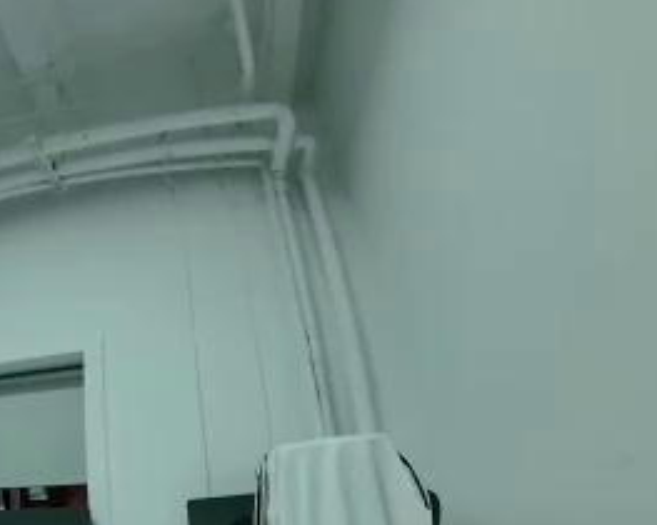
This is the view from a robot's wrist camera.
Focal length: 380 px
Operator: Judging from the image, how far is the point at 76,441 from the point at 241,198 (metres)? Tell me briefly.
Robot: The distance is about 1.64 metres.
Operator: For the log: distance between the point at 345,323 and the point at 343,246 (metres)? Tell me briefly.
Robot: Estimated: 0.50 metres.
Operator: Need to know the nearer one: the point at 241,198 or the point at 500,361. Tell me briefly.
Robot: The point at 500,361, by the look of it.
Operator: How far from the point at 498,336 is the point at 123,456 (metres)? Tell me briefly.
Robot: 1.57 metres
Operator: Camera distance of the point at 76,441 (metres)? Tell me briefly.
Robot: It's roughly 1.42 metres from the lens.
